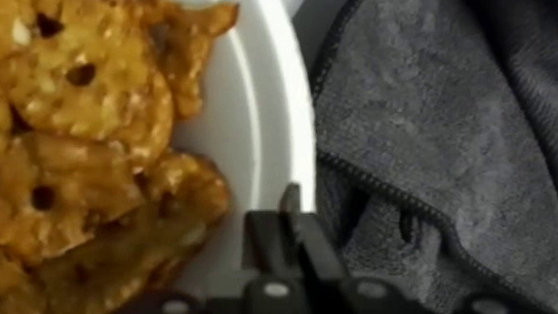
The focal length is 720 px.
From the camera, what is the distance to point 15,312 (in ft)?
0.494

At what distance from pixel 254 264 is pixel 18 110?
64 millimetres

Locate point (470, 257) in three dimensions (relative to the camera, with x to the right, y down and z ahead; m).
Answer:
(0.069, 0.037, 0.280)

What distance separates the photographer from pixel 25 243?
158 mm

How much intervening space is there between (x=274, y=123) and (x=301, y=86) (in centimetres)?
1.2

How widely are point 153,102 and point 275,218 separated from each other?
0.043 m

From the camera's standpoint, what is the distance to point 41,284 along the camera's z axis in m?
0.162

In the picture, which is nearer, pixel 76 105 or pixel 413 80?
pixel 76 105

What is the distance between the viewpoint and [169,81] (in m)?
0.183

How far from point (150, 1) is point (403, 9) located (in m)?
0.129

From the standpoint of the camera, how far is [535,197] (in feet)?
1.006

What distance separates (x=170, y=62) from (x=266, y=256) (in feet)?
0.206

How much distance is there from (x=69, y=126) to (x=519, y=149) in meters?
0.203

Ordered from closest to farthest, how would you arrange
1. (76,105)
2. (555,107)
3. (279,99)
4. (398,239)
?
(76,105), (279,99), (398,239), (555,107)

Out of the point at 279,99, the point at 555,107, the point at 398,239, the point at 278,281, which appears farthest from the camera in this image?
the point at 555,107

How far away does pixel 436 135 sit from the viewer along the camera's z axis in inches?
10.73

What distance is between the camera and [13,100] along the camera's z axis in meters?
0.156

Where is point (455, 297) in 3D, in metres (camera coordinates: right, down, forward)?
(0.066, 0.055, 0.291)

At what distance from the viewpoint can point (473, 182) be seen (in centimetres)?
27.8

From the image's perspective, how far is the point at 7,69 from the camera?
0.510 feet

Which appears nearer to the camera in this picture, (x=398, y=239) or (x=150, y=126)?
(x=150, y=126)

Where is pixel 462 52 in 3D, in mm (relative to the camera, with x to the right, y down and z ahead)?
(71, -41, 302)

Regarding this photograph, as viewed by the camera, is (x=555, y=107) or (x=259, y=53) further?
(x=555, y=107)
